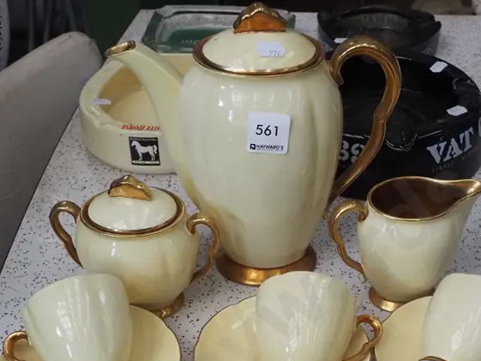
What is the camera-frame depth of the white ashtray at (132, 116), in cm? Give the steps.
Edges: (160, 54), (160, 173)
Physical size across the view ≈ 11.6 cm
Size in pixels = 173 - 54 = 119 px
Focal length ≈ 810 px
Distance = focal length × physical size / size in pixels = 810 × 11.6 / 119 = 79.0 cm
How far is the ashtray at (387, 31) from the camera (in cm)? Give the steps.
Edges: (317, 27), (440, 30)
Physical size across the view ≈ 13.9 cm
Size in pixels = √((440 - 317)² + (30 - 27)²) = 123 px
Distance = focal length × physical size / size in pixels = 810 × 13.9 / 123 = 91.5 cm
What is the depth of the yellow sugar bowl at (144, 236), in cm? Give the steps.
Edges: (53, 205), (182, 303)
Physical size across the view ≈ 11.2 cm
Size in pixels = √((182 - 53)² + (303 - 205)²) = 162 px
Distance = focal length × physical size / size in pixels = 810 × 11.2 / 162 = 56.0 cm
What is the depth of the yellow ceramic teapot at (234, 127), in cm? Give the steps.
Edges: (130, 41), (257, 286)
Physical size across the view ≈ 19.5 cm
Size in pixels = √((257 - 130)² + (286 - 41)²) = 276 px
Distance = focal length × physical size / size in pixels = 810 × 19.5 / 276 = 57.2 cm
